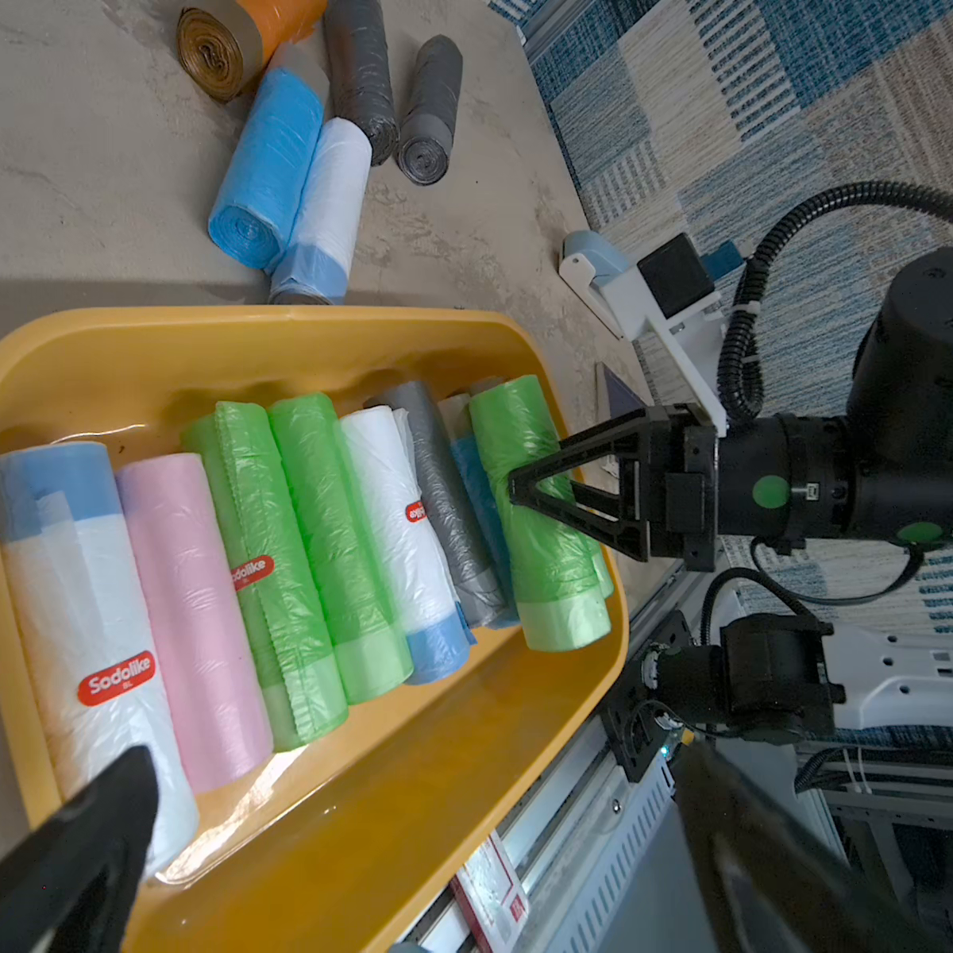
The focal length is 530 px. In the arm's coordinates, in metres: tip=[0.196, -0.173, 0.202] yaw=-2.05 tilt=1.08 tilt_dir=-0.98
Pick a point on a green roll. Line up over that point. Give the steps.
Green roll: at (284, 630)
Going straight down, the gripper lands at: (124, 735)
Gap right in the picture ≈ 0.047 m
Gap up in the picture ≈ 0.040 m
Picture right, in the arm's axes = (cos(yaw), sin(yaw)) = (cos(-2.05), sin(-2.05)) = (-0.461, -0.887)
Picture up, in the arm's axes = (-sin(yaw), cos(yaw)) = (0.887, -0.461)
Move = gap right · picture right + gap up · picture up = 0.047 · (-0.461, -0.887) + 0.040 · (0.887, -0.461) = (0.014, -0.060) m
Goal = tip + move = (0.196, -0.173) + (0.014, -0.060) = (0.210, -0.233) m
Length of the move = √(0.014² + (-0.060)²) = 0.062 m
Already lined up (within 0.02 m)? 0.062 ≥ 0.02, so no
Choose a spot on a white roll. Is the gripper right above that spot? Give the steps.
White roll: at (72, 577)
Going straight down, the gripper lands at: (124, 735)
Gap right in the picture ≈ -0.039 m
Gap up in the picture ≈ 0.049 m
Picture right, in the arm's axes = (cos(yaw), sin(yaw)) = (cos(-2.05), sin(-2.05)) = (-0.461, -0.887)
Picture up, in the arm's axes = (-sin(yaw), cos(yaw)) = (0.887, -0.461)
Move = gap right · picture right + gap up · picture up = -0.039 · (-0.461, -0.887) + 0.049 · (0.887, -0.461) = (0.061, 0.012) m
Goal = tip + move = (0.196, -0.173) + (0.061, 0.012) = (0.257, -0.161) m
Length of the move = √(0.061² + 0.012²) = 0.062 m
Lined up (within 0.02 m)? 0.062 ≥ 0.02, so no
